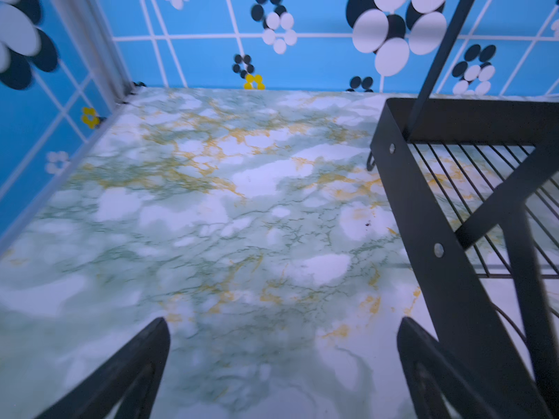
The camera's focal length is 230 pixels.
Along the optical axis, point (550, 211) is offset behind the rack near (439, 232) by 0.073 m.
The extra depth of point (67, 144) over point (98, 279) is 0.117 m.
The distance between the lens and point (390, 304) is 0.178 m.
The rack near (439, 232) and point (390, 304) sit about 0.063 m from each other.
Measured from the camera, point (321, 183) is 0.252 m away.
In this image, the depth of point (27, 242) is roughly 0.209 m.
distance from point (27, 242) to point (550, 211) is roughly 0.481 m
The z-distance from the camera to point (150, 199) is 0.237 m.
